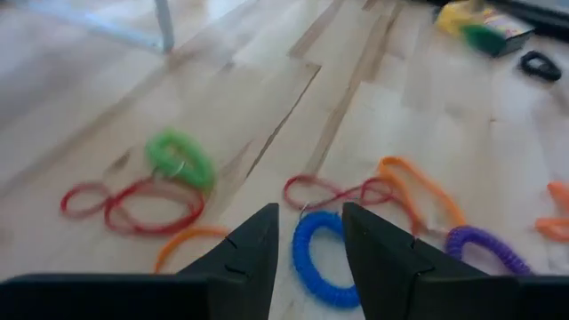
If the robot picked up the purple coil at [463, 235], would it need to carry it left or right to reach the blue coil at [340, 297]?

left

Which is it in the photo: is the purple coil at [463, 235] up or down from the blue coil at [340, 297]?

up

